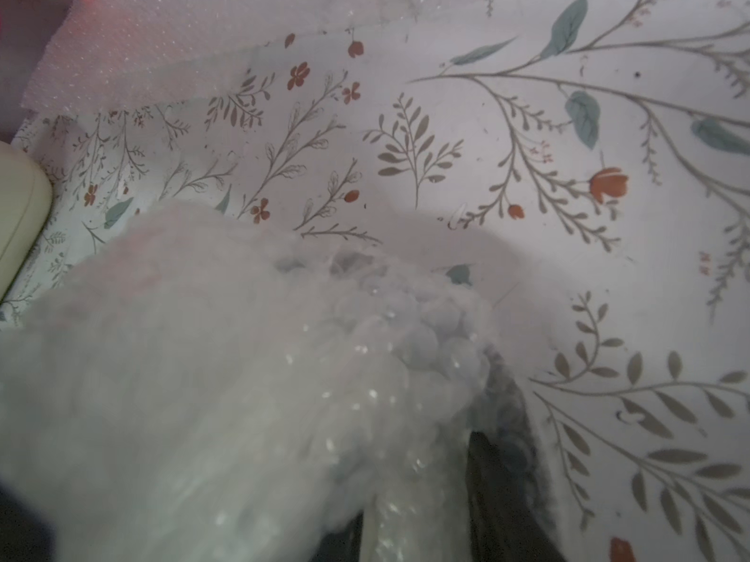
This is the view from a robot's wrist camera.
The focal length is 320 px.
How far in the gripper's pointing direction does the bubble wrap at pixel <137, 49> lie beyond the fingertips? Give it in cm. 25
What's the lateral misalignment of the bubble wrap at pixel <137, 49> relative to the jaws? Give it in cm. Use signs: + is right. -23
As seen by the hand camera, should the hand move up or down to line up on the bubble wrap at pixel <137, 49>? up
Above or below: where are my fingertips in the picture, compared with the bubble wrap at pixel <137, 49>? below
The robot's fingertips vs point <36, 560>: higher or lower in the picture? higher
